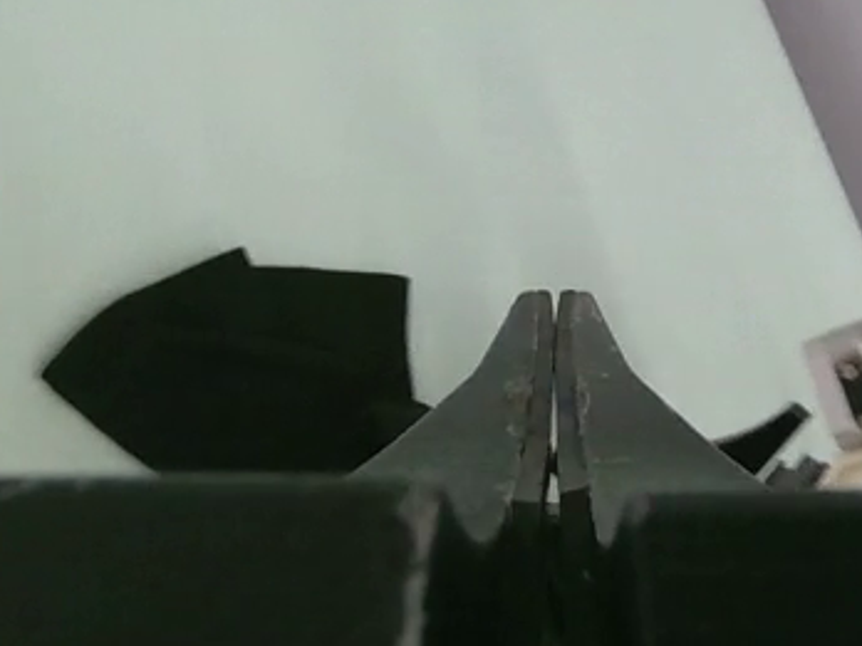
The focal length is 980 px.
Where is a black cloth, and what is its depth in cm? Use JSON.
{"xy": [236, 367], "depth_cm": 47.8}
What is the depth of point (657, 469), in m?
0.082
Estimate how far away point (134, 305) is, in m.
0.468
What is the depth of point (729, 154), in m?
0.722
